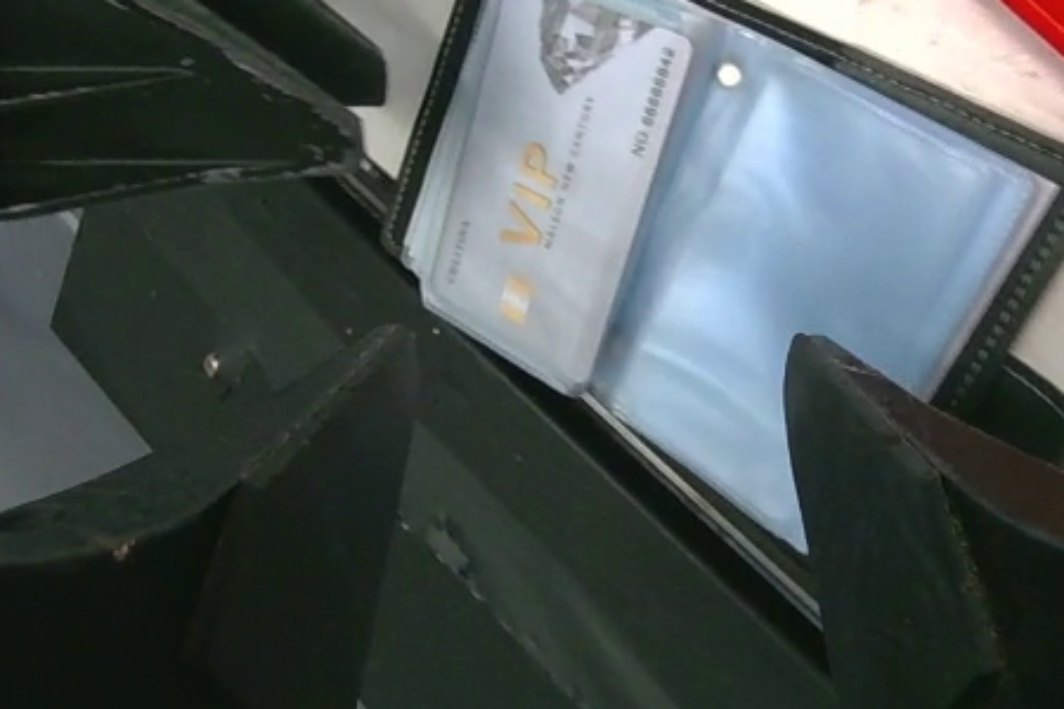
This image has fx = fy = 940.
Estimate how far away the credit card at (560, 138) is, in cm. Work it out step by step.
Real size ≈ 9.1 cm
Edge pixels: (495, 348), (604, 1)
Size in the image = √((604 − 495)² + (348 − 1)²) = 364 px
Distance = focal length × real size / size in the image = 940 × 9.1 / 364 = 23.5 cm
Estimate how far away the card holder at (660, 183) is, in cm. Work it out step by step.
Real size ≈ 10.3 cm
Edge pixels: (621, 429), (803, 29)
Size in the image = √((803 − 621)² + (429 − 29)²) = 439 px
Distance = focal length × real size / size in the image = 940 × 10.3 / 439 = 22.1 cm
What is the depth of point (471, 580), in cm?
27.1
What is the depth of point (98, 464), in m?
0.36
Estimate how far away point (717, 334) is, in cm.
21.3
